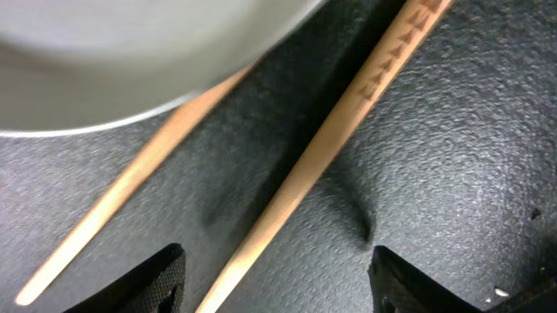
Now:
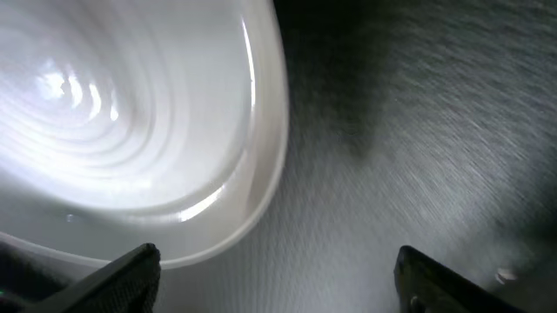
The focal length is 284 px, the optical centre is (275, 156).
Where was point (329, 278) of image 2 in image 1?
[382, 218]
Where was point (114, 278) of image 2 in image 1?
on the gripper
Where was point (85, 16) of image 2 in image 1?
out of view
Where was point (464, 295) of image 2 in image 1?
on the gripper
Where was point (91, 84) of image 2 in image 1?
out of view
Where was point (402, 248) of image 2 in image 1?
on the gripper
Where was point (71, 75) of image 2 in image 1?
out of view
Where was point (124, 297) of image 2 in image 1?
on the gripper
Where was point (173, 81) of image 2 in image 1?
out of view
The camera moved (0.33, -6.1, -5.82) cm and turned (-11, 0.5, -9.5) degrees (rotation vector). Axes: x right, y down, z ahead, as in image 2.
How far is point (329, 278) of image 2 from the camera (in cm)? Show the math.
Match in image 1: (382, 218)
Lens distortion: small
With the camera's turn undone = (382, 218) rotated by (11, -0.5, 9.5) degrees = (369, 179)
Disparity in y = 179 - 278 = -99 px
Pixels from centre = 179 - 156 = 23 px
Depth = (focal length * move down - pixels from centre * move ahead) / disparity = (284 * (-6.1) - 23 * (-5.82)) / (-99) = (-1732.4 - (-133.86)) / (-99) = -1598.54 / (-99) = 16.1 cm
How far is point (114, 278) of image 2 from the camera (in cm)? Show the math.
Match in image 1: it moves with the camera, so can't triangulate
Estimated depth ≈ 7.0 cm
